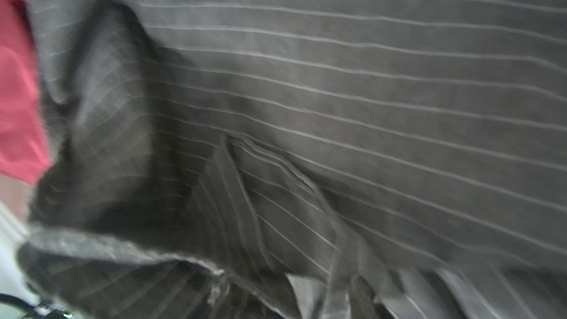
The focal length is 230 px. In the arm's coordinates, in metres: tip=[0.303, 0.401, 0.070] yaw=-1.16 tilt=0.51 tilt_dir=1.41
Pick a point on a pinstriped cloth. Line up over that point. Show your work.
Pinstriped cloth: at (336, 170)
Spot straight below the gripper: (315, 233)
Gap right in the picture ≈ 0.010 m
Gap up in the picture ≈ 0.036 m
Picture right, in the arm's axes = (cos(yaw), sin(yaw)) = (cos(-1.16), sin(-1.16)) = (0.399, -0.917)
Picture up, in the arm's axes = (-sin(yaw), cos(yaw)) = (0.917, 0.399)
Move = gap right × picture right + gap up × picture up = 0.010 × (0.399, -0.917) + 0.036 × (0.917, 0.399) = (0.037, 0.005) m
New position = tip + move = (0.303, 0.401) + (0.037, 0.005) = (0.340, 0.406) m
Length of the move = √(0.037² + 0.005²) = 0.037 m
Lined up before the move (within 0.02 m)? 0.037 ≥ 0.02, so no
